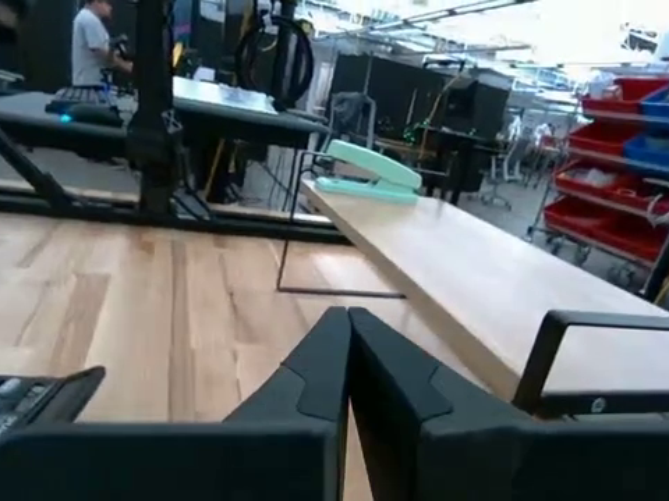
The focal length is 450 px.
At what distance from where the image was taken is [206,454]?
34mm

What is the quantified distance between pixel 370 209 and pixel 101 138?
0.903m

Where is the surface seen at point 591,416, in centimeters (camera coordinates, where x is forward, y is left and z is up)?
(19.6, -10.9, -7.1)

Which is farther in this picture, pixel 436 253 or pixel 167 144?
pixel 167 144

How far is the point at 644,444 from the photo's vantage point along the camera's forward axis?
0.036 meters

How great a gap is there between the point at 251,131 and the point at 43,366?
88.5 cm

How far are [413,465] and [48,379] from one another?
0.284m

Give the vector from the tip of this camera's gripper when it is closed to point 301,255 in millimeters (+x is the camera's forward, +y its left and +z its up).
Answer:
(661, 61, 11)

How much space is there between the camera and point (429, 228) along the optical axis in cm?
44.2

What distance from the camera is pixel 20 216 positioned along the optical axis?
71.0 centimetres

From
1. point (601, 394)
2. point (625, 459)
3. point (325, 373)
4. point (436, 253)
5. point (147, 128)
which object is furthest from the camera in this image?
point (147, 128)

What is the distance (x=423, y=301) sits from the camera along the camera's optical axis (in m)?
0.276

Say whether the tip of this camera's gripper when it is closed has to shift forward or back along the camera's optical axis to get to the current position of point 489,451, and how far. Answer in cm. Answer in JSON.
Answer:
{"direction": "back", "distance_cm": 6.7}

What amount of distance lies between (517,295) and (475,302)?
0.149 ft

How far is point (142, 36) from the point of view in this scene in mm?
639

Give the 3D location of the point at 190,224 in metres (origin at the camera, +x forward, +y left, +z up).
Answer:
(0.787, 0.256, 0.046)

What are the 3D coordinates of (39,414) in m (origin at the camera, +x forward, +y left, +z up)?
(0.239, 0.164, -0.091)

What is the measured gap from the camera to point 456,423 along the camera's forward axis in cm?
5.7

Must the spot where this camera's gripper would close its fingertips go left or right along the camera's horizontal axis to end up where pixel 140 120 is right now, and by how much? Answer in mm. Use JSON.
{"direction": "left", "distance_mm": 305}

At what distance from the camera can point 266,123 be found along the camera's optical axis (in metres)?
1.152

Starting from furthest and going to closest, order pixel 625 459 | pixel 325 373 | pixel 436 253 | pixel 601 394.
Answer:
pixel 436 253
pixel 601 394
pixel 325 373
pixel 625 459

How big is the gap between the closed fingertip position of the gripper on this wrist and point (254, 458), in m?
0.076

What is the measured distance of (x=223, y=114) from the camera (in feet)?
3.655

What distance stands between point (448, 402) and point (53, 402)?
0.878 feet

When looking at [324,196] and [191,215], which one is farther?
[191,215]
